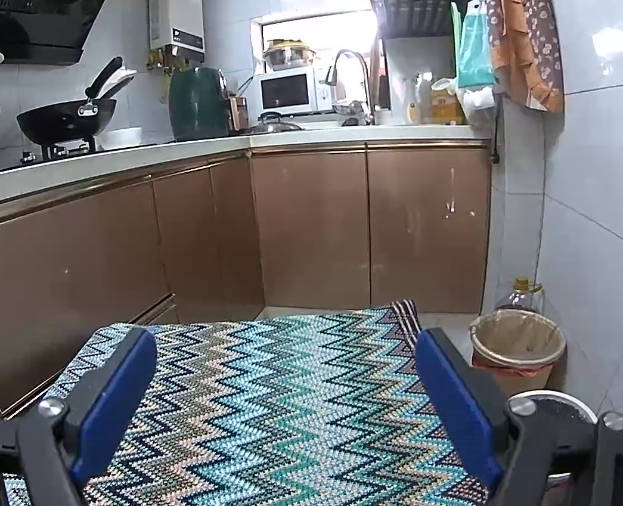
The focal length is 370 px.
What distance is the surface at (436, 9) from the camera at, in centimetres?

114.1cm, roughly.

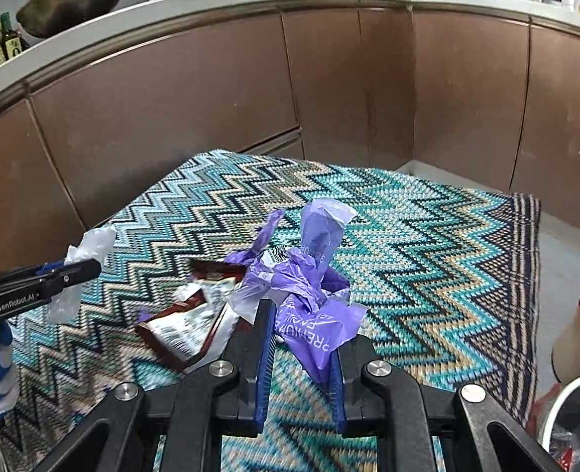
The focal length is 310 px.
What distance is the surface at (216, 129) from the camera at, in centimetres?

63.2cm, roughly.

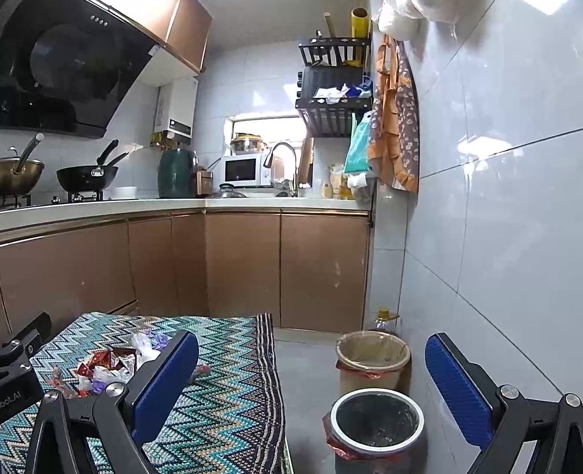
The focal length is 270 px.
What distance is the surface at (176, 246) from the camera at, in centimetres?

120.3cm, roughly.

